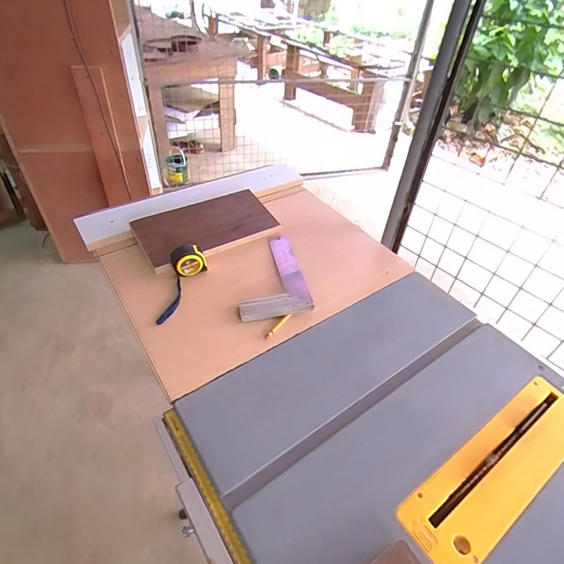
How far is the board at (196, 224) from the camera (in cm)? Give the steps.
Edges: (139, 247), (267, 210)
Actual span ≈ 30.3 cm
Apparent span = √((267 - 139)² + (247 - 210)²) = 133 px
Focal length ≈ 360 px
Depth = focal length · actual span / apparent span = 360 · 30.3 / 133 = 82.0 cm
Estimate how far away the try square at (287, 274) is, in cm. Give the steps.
Edges: (276, 237), (276, 318)
Actual span ≈ 16.4 cm
Apparent span = 318 - 237 = 81 px
Depth = focal length · actual span / apparent span = 360 · 16.4 / 81 = 72.9 cm
